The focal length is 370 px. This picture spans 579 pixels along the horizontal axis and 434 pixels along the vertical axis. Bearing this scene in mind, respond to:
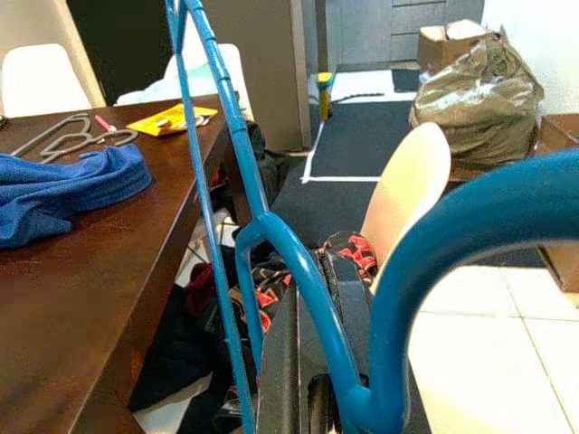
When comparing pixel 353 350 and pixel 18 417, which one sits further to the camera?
pixel 18 417

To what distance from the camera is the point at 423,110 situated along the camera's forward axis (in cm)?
157.4

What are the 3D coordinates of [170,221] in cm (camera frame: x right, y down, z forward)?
(-12.6, 1.0, 40.0)

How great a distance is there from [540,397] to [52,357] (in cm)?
106.9

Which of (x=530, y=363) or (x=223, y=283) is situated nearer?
(x=223, y=283)

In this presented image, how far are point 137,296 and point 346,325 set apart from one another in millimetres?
275

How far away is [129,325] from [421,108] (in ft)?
5.18

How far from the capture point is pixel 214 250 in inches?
6.31

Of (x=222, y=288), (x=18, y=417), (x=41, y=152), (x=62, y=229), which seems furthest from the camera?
(x=41, y=152)

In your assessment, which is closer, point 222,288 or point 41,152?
point 222,288

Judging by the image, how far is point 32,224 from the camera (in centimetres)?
38.4

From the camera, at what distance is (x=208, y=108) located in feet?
2.45

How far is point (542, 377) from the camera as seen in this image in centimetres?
93.4

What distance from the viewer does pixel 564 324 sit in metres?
1.05

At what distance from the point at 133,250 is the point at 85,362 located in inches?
4.89

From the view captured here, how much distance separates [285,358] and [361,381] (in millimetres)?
15

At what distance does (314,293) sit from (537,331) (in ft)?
4.12

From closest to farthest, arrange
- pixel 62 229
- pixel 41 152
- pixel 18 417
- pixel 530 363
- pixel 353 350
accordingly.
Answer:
pixel 353 350
pixel 18 417
pixel 62 229
pixel 41 152
pixel 530 363

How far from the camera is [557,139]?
1.18m

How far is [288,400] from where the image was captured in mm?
63

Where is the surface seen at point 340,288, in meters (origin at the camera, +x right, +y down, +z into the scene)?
(0.012, 0.017, 0.080)

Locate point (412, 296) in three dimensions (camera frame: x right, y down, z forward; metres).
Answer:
(0.018, 0.012, 0.053)

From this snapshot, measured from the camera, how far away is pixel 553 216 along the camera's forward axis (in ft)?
0.15
